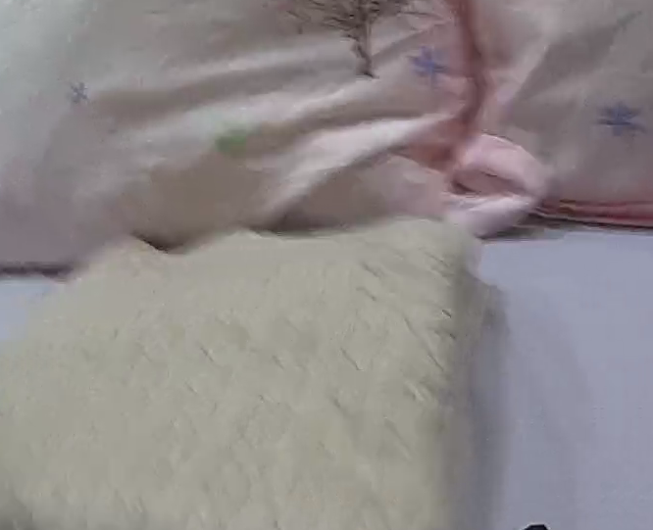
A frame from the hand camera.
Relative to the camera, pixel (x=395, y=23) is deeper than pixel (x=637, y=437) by 0.151m.
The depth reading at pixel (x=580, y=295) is 0.308m.
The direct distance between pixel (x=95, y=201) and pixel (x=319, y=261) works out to 0.220m.
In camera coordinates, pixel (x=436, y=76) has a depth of 0.374m.
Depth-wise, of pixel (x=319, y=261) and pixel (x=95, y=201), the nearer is pixel (x=319, y=261).
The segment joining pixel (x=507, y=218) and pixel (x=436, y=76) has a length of 0.101m.
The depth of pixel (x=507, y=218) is 0.375m.
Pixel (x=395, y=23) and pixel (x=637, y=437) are 0.282m apart.
